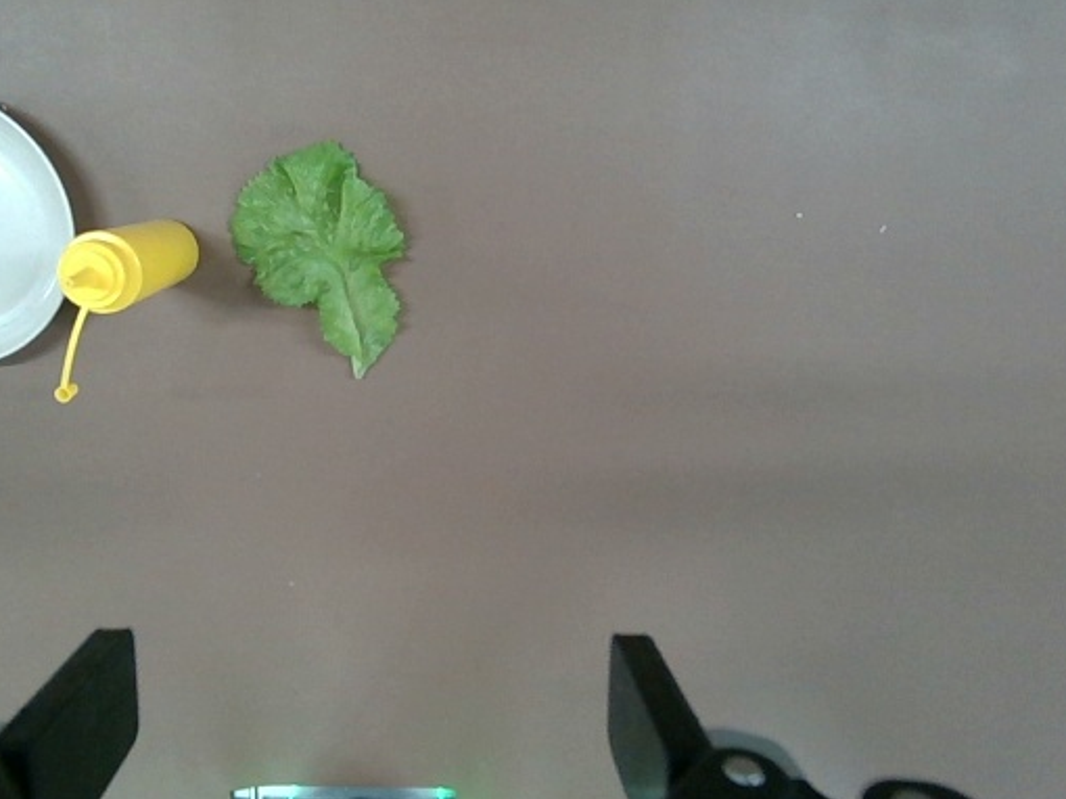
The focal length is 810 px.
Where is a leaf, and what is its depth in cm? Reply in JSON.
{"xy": [314, 229], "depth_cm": 58.1}
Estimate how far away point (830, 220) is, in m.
0.60
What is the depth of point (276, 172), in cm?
57.9
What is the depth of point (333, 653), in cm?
67.5
